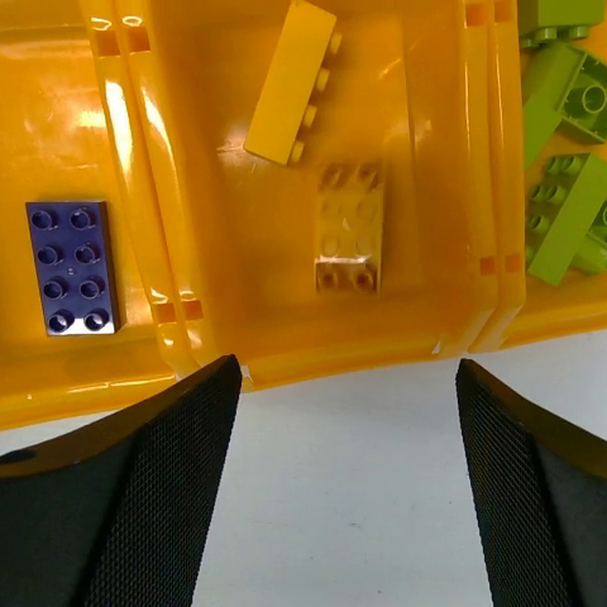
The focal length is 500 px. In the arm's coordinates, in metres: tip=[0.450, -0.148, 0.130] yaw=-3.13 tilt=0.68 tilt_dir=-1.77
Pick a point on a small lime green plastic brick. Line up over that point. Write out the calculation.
Small lime green plastic brick: at (546, 19)
Where the gripper would land: (320, 294)
Offset right in the image: about 0.095 m
Offset up in the image: about 0.124 m
Image right, in the arm's axes = (cos(yaw), sin(yaw)) = (cos(-3.13), sin(-3.13)) = (-1.000, -0.012)
Image up, in the arm's axes = (-sin(yaw), cos(yaw)) = (0.012, -1.000)
Move = offset right * image right + offset up * image up = 0.095 * (-1.000, -0.012) + 0.124 * (0.012, -1.000) = (-0.094, -0.125) m
New position = tip + move = (0.450, -0.148) + (-0.094, -0.125) = (0.356, -0.273) m
Distance to move = sqrt((-0.094)^2 + (-0.125)^2) = 0.156 m
Lined up to begin with (within 0.02 m)? 0.156 >= 0.02, so no
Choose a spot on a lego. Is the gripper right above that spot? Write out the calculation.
Lego: at (68, 230)
Where the gripper would land: (320, 294)
Offset right in the image: about -0.116 m
Offset up in the image: about 0.032 m
Image right, in the arm's axes = (cos(yaw), sin(yaw)) = (cos(-3.13), sin(-3.13)) = (-1.000, -0.012)
Image up, in the arm's axes = (-sin(yaw), cos(yaw)) = (0.012, -1.000)
Move = offset right * image right + offset up * image up = -0.116 * (-1.000, -0.012) + 0.032 * (0.012, -1.000) = (0.116, -0.031) m
New position = tip + move = (0.450, -0.148) + (0.116, -0.031) = (0.566, -0.179) m
Distance to move = sqrt(0.116^2 + (-0.031)^2) = 0.120 m
Lined up (within 0.02 m)? 0.120 >= 0.02, so no
